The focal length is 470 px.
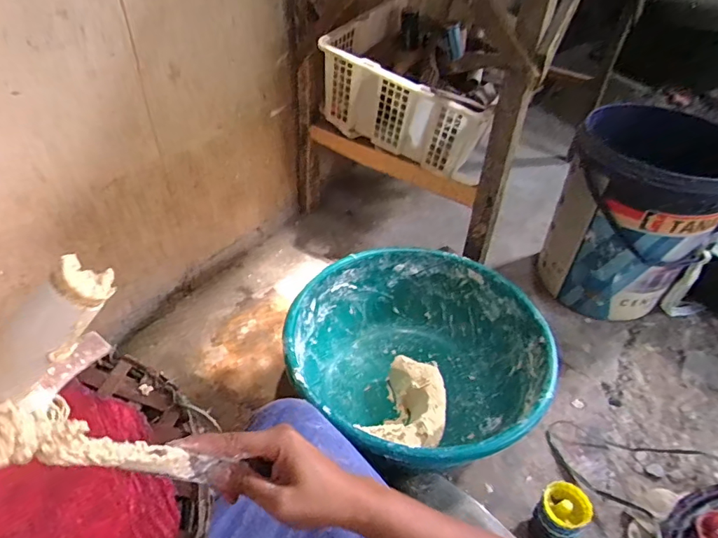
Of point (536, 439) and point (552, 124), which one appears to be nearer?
point (536, 439)

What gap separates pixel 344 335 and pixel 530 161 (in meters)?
1.238

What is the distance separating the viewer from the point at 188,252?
3.333ft

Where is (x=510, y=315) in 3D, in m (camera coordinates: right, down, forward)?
(0.280, 0.088, 0.873)

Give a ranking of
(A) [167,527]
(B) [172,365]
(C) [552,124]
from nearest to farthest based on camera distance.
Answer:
(A) [167,527] < (B) [172,365] < (C) [552,124]

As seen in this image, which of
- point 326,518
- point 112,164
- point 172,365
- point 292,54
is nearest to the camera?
point 326,518

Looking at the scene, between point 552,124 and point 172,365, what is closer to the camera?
point 172,365

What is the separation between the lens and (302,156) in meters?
1.179

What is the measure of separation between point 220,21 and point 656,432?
1102 millimetres

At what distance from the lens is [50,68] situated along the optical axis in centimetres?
64.9

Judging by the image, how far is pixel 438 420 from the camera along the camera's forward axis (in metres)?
0.765

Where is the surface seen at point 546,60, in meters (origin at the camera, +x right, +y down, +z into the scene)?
(0.289, -0.322, 0.741)

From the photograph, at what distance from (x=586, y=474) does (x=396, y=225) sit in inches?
29.59

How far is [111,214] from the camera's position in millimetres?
814

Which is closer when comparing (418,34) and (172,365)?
(172,365)

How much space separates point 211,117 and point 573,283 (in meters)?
0.843

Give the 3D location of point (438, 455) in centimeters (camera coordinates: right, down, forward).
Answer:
(10.4, 24.6, 61.4)

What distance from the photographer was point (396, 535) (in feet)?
1.229

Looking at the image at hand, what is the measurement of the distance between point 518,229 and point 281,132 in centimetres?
70.5

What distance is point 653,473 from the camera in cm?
83.3

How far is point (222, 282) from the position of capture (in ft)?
3.598

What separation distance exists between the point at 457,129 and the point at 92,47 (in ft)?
1.949

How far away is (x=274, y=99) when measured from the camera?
1.033m
